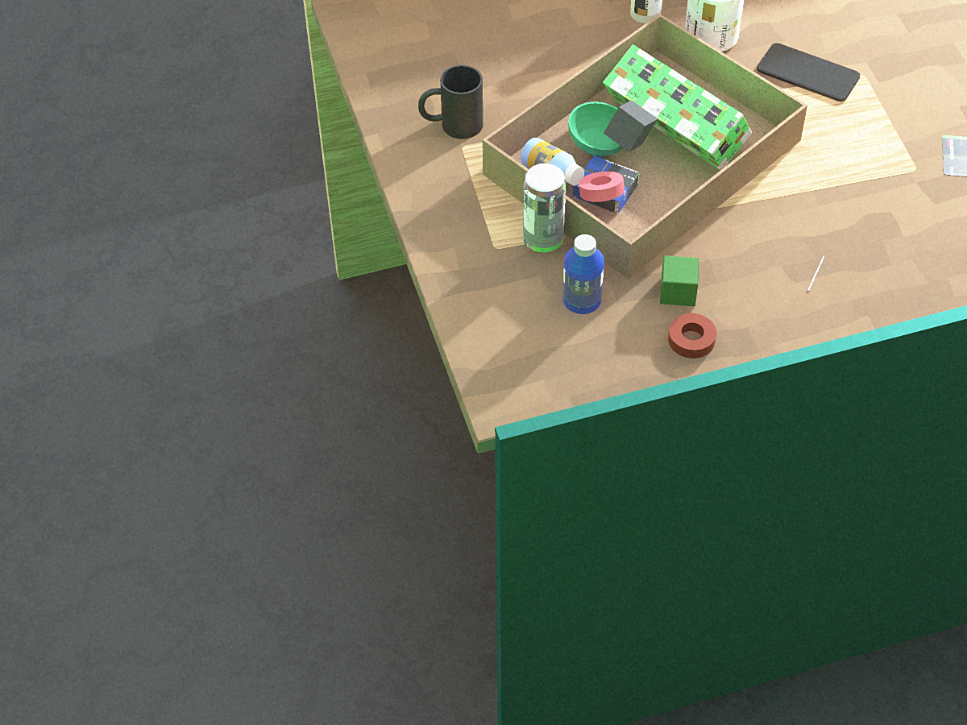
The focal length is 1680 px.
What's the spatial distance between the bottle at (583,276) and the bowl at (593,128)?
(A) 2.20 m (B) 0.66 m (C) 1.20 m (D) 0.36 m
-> (D)
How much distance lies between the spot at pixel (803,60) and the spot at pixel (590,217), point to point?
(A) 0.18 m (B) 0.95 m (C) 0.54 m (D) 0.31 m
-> (C)
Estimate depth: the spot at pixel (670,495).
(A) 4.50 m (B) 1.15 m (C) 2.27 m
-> (C)
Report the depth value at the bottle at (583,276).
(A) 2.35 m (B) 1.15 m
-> (A)
